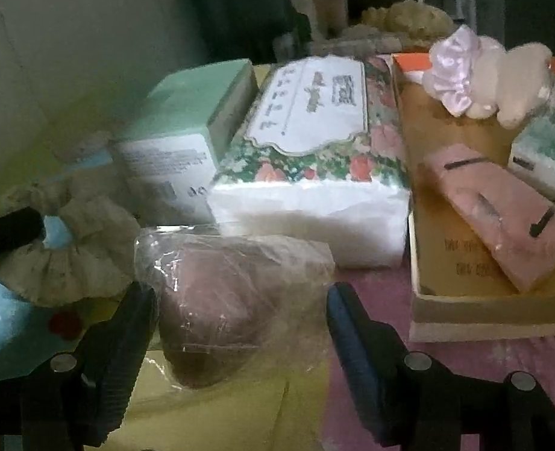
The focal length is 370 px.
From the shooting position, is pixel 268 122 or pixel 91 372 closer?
pixel 91 372

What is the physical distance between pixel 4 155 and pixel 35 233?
28.6 cm

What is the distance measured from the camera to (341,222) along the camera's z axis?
14.5 centimetres

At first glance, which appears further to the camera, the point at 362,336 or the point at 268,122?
the point at 268,122

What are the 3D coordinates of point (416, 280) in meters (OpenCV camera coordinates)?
(0.048, 0.019, 0.120)

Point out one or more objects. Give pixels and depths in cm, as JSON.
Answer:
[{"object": "cardboard tray", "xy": [511, 299], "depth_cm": 10.6}]

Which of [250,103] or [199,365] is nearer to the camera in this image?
[199,365]

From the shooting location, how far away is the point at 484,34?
159.8cm

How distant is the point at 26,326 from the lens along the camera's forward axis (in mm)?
180

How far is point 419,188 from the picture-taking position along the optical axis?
7.60 inches

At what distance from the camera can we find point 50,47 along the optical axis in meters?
0.405

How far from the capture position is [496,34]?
1451 mm

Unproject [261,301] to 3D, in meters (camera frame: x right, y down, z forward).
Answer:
(-0.004, 0.021, 0.104)

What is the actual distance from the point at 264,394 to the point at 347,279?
6.3 centimetres

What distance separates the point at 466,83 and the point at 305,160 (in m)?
0.154

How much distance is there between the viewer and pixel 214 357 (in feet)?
0.338

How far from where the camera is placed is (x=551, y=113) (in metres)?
0.175

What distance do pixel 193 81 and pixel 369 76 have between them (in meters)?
0.105
